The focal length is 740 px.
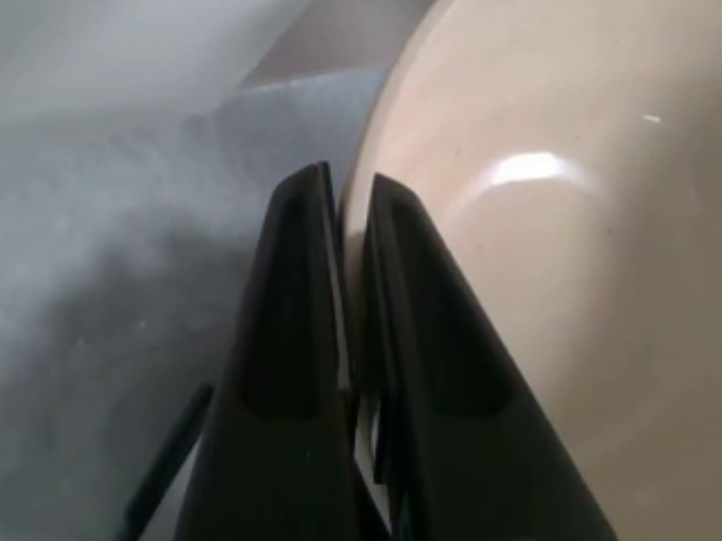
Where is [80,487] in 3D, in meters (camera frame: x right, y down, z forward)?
(-0.283, 0.219, 0.734)

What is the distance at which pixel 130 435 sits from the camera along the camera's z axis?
75.3cm

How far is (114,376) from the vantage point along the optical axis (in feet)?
2.45

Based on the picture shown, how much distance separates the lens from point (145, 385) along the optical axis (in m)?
0.76

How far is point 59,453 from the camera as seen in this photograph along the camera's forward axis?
2.374 ft

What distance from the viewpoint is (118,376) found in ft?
2.45

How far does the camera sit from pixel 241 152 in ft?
2.63

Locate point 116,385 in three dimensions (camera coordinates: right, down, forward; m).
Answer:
(-0.251, 0.119, 0.746)

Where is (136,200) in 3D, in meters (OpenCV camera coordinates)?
(-0.233, -0.072, 0.751)

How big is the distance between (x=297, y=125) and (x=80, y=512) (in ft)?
1.54

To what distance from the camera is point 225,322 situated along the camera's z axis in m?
0.80

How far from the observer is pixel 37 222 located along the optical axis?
705 mm

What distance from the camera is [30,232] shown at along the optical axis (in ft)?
2.31

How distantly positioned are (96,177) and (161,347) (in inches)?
7.43
